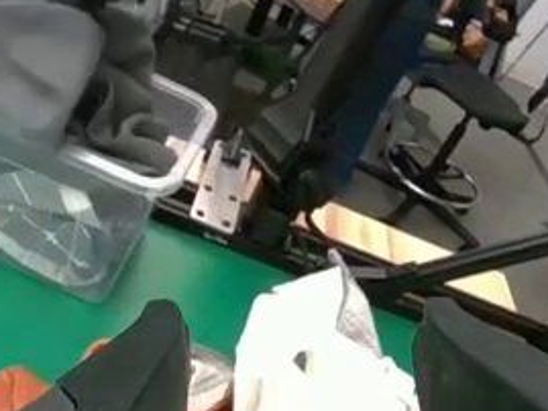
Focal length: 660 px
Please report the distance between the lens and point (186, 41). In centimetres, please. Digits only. 279.8
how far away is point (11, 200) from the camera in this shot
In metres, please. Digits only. 0.516
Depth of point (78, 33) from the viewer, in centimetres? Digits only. 46.9
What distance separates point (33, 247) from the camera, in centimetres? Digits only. 54.1
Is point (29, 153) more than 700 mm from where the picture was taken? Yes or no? No
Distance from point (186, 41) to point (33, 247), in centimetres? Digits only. 237.9
